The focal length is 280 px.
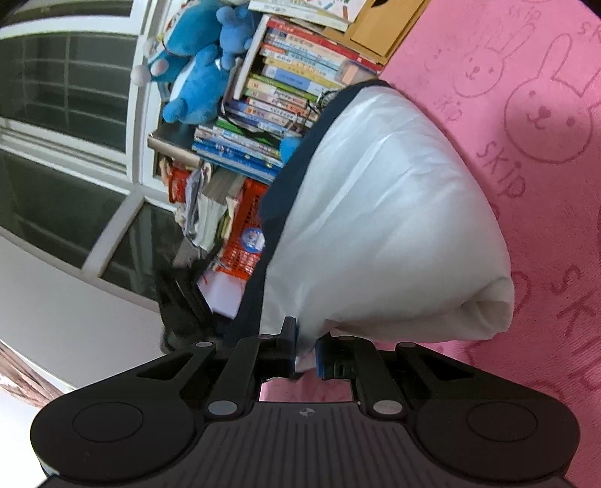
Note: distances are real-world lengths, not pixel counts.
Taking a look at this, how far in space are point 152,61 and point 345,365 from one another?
26.16 inches

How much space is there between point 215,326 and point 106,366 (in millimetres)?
552

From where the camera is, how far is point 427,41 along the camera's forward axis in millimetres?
261

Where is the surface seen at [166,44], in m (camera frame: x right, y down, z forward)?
(-0.291, -0.445, 0.397)

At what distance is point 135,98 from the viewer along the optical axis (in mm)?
621

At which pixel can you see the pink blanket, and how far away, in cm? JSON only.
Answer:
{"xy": [526, 112], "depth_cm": 11.3}

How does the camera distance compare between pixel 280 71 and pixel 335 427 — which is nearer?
pixel 335 427

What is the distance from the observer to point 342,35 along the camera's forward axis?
1.246 feet

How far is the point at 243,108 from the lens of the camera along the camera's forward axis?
0.52 metres

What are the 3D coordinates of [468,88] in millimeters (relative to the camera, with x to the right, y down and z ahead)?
(132, -141, 171)

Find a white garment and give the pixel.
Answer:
(382,210)

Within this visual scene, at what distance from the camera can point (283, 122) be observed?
544 millimetres

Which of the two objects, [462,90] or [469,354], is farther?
[462,90]

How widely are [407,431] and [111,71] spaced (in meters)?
1.13

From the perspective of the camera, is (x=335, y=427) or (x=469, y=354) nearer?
(x=335, y=427)

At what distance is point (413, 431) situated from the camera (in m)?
0.05

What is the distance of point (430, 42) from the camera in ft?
0.82

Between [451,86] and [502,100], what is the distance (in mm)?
78

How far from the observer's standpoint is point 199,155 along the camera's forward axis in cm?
57.7
